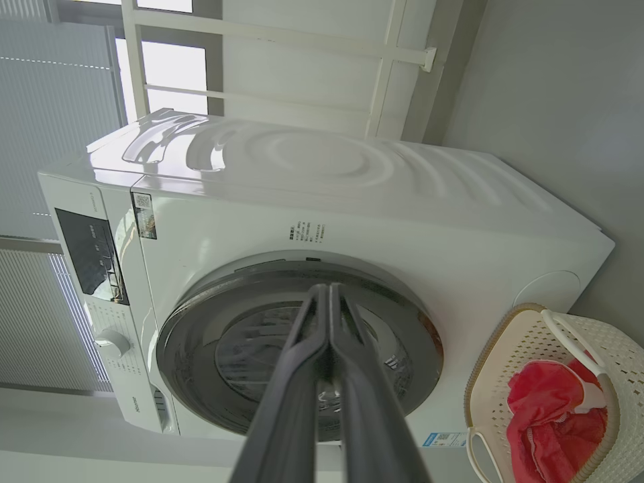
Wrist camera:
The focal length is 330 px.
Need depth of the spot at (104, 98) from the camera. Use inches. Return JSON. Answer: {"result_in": 48.7}
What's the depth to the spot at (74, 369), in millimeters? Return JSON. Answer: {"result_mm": 1951}
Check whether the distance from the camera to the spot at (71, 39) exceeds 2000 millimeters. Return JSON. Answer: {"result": false}
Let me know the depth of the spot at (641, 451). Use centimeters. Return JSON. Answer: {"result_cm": 30.8}
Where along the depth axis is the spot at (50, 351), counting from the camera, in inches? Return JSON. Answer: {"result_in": 73.5}
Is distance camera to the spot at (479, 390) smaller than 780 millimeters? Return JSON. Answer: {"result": true}
